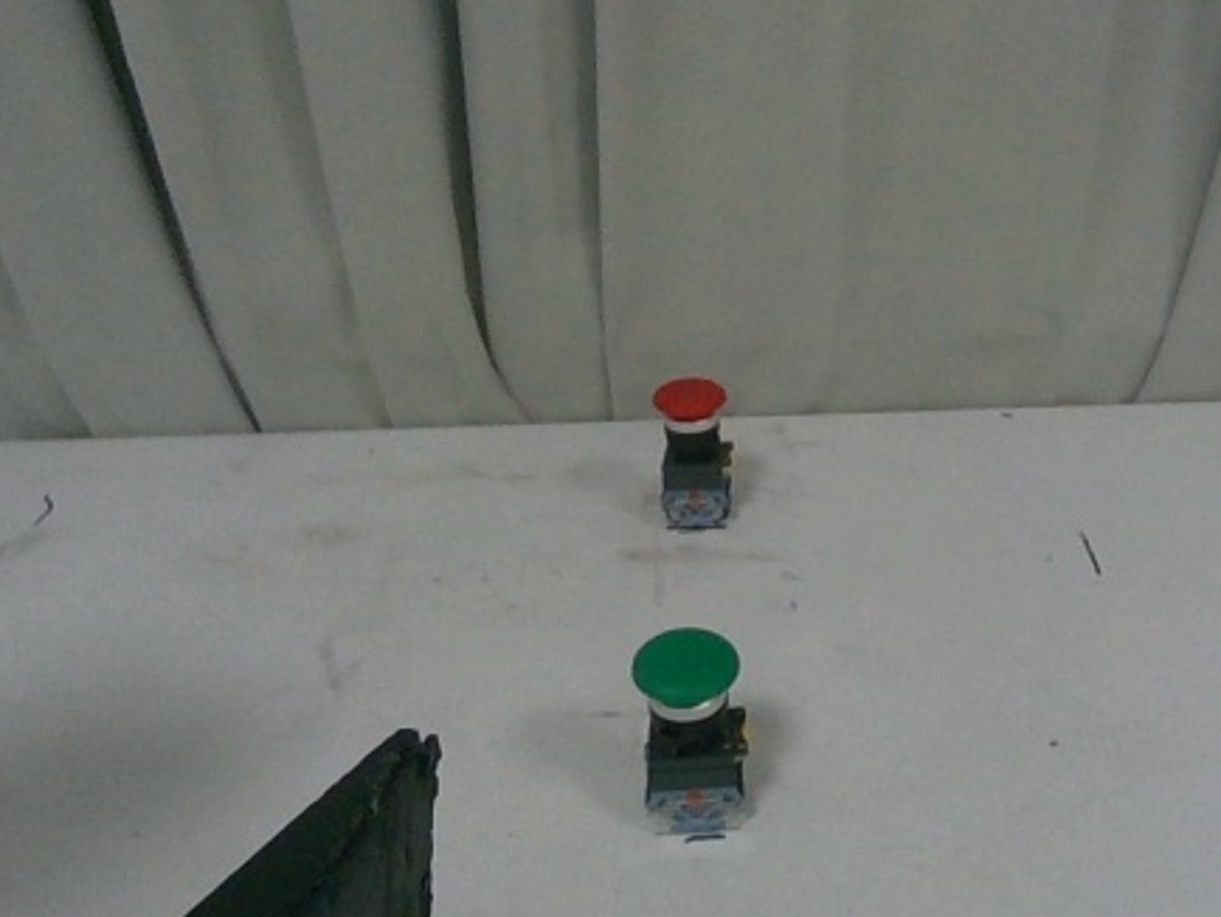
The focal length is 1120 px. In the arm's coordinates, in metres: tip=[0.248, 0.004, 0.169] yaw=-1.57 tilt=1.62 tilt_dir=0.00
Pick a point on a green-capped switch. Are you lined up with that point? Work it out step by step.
Green-capped switch: pixel (685, 729)
Spot straight below the gripper: below the image
Error right in the image: about -0.039 m
Error up in the image: about 0.225 m
Image right, in the arm's axes = (cos(yaw), sin(yaw)) = (cos(-1.57), sin(-1.57)) = (0.001, -1.000)
Image up, in the arm's axes = (-sin(yaw), cos(yaw)) = (1.000, 0.001)
Move = error right * image right + error up * image up = -0.039 * (0.001, -1.000) + 0.225 * (1.000, 0.001) = (0.225, 0.039) m
Target = tip + move = (0.248, 0.004) + (0.225, 0.039) = (0.473, 0.043) m
Length of the move = sqrt(0.225^2 + 0.039^2) = 0.228 m
Lined up (within 0.02 m)? 0.228 >= 0.02, so no
